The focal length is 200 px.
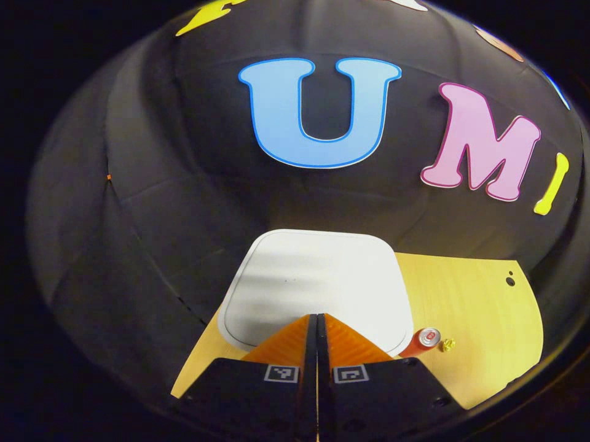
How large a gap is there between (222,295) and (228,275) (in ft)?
0.395

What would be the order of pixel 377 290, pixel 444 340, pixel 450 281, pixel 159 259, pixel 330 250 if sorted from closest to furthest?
pixel 377 290 < pixel 330 250 < pixel 444 340 < pixel 450 281 < pixel 159 259

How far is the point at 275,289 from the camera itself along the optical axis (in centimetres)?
21.2

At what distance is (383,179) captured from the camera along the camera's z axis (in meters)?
0.428

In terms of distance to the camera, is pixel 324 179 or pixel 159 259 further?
pixel 159 259

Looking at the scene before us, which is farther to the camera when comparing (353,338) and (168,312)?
(168,312)

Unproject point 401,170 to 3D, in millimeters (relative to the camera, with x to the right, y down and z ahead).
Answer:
(242, -138, 395)

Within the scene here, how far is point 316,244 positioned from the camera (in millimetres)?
281

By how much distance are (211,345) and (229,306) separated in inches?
13.11

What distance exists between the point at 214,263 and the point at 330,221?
523mm

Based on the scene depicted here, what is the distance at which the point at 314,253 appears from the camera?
0.265 metres

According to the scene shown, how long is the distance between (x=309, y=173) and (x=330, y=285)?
0.335 meters

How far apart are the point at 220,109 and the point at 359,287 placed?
50.0 cm

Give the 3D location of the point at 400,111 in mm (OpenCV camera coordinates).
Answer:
(204, -260, 299)

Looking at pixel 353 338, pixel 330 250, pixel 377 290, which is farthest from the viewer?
pixel 330 250

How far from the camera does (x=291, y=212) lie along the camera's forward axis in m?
0.585

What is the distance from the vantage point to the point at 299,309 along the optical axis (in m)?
0.187

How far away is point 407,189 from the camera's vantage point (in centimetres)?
42.7

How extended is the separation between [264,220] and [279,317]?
1.583 ft

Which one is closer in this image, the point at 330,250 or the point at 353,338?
the point at 353,338

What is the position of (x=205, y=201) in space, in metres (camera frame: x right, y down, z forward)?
(-0.305, -0.078, 0.617)

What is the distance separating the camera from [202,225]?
67.6 centimetres

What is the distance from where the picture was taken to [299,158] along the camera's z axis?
0.435m
